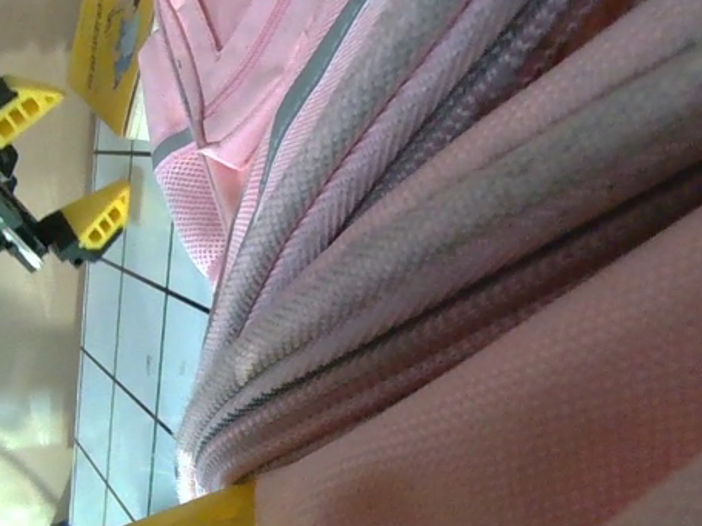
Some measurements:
So how far away from us is the surface at 644,106 in this picture, in meters? Number only.
Answer: 0.082
depth from camera for the surface at 682,400
Report lengths in meters. Number only.
Answer: 0.065
What's the camera's distance to the surface at 94,491, in meters? Number only.
Answer: 0.574
distance from camera to the surface at 274,432, in meters? Number only.
Answer: 0.092
Is the surface at 273,443 nearer to the camera than the surface at 595,377, or the other way round?
Answer: surface at 595,377
Is the surface at 150,357 more distant from the camera than 0.3 m? Write 1 for yes and 0 for no.
Answer: 1
Between the surface at 274,432 and the surface at 94,491, what's the distance, in meters? Number only.
Answer: 0.572
